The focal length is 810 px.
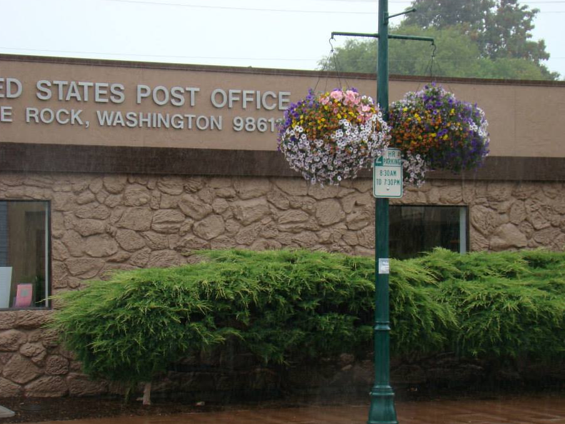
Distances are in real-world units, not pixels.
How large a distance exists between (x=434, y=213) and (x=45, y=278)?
6.04 m

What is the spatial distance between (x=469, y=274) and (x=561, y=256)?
1665 mm

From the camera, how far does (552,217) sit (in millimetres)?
13151

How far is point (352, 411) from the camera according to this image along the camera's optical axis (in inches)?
408

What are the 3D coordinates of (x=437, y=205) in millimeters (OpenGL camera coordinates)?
(2468, 104, -12811)

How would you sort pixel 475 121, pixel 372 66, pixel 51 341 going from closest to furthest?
pixel 475 121
pixel 51 341
pixel 372 66

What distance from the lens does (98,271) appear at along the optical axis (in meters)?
11.4

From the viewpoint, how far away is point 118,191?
38.0 ft

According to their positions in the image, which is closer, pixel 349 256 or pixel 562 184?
pixel 349 256

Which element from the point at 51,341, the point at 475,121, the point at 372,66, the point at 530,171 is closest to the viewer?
the point at 475,121

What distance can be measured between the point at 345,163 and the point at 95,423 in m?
4.21

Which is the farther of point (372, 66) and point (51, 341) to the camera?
point (372, 66)

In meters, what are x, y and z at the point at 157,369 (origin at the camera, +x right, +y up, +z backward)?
(-1.51, -1.90, -9.72)

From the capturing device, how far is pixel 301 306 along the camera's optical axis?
9956 millimetres

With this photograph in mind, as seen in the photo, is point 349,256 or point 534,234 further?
point 534,234

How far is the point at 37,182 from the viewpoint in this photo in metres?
11.3

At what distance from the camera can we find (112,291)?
32.3ft

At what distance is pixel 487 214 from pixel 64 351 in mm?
6803

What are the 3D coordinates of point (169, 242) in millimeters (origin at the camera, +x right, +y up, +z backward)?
(-1638, -449, -11690)

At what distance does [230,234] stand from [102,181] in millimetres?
2017

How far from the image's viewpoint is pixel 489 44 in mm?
63851

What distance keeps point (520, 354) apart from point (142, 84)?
661 centimetres

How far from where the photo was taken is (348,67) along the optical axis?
59875 millimetres
